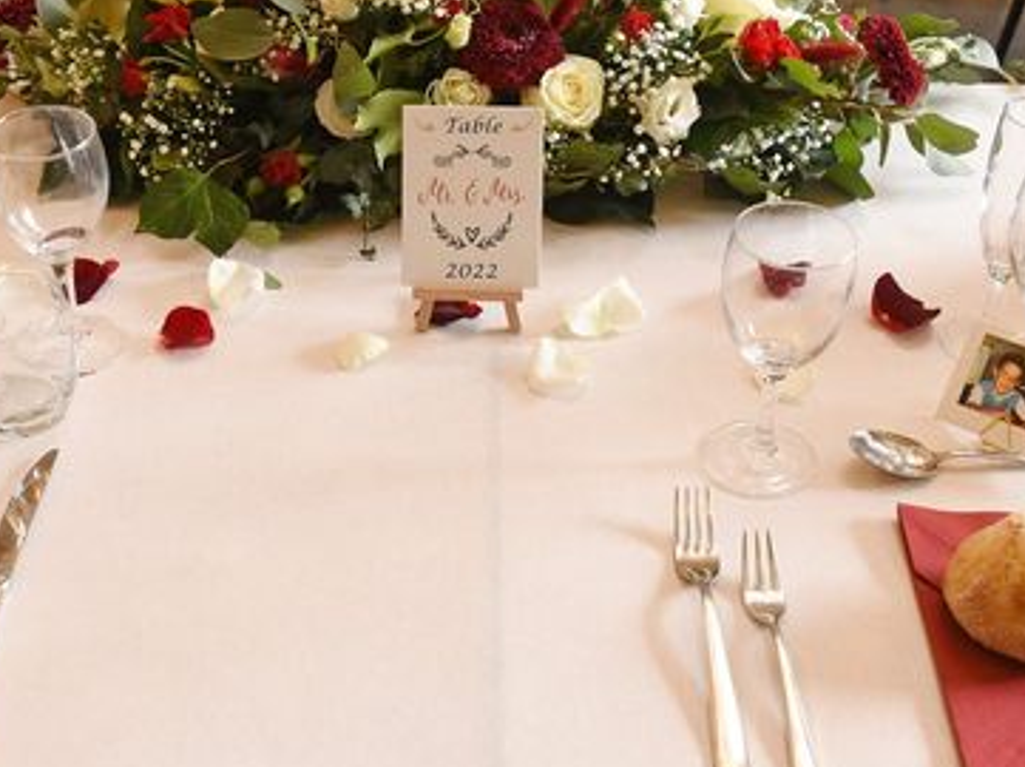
Along whichever side is longest, how long is the wine glass at <779, 333>, in mm? Reply in plain English.
Answer: In the real world, the longest dimension of the wine glass at <779, 333> is about 166 mm.
Please tell me the depth of the wine glass at <779, 333> as seen from the camera. (in mm) Reply in plain English.
Answer: The z-distance from the camera to the wine glass at <779, 333> is 1208 mm.
Depth reading at the fork at <714, 634>, in mm? Reply in plain English.
Answer: From where the picture was taken, the fork at <714, 634> is about 1127 mm away.
